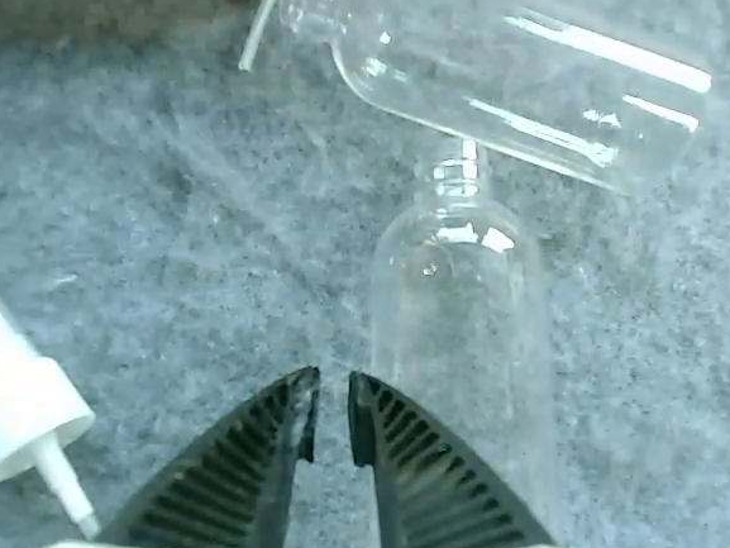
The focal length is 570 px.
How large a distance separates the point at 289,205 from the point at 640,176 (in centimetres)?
11.7

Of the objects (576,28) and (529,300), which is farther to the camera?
(576,28)

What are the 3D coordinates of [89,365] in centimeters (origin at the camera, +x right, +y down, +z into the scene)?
(-7.0, 2.3, 14.6)

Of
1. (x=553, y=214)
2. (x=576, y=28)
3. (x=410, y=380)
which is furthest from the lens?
(x=576, y=28)

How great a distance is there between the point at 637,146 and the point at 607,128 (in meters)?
0.01

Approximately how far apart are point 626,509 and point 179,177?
0.16 meters

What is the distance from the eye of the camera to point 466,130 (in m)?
0.18

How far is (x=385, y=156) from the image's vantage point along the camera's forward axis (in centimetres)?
17.5

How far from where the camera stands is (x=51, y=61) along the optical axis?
0.16 meters

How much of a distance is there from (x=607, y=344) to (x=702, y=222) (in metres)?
0.06

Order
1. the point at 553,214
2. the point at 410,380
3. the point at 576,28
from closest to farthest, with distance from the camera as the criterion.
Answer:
the point at 410,380 → the point at 553,214 → the point at 576,28

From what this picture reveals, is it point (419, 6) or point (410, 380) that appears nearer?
point (410, 380)

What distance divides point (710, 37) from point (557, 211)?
10.1 centimetres

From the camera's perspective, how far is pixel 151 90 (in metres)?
0.17

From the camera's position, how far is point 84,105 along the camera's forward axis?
0.534ft

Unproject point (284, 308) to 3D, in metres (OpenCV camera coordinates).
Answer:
(-0.022, 0.009, 0.158)

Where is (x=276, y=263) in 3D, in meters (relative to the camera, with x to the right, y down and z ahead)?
(-0.025, -0.003, 0.160)

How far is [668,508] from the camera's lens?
16.2 centimetres

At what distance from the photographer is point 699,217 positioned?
0.19 m

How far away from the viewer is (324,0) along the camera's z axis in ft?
0.61

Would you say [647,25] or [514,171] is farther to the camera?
[647,25]

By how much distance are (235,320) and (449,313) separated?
6.1 centimetres

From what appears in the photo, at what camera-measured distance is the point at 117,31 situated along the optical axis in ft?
0.56
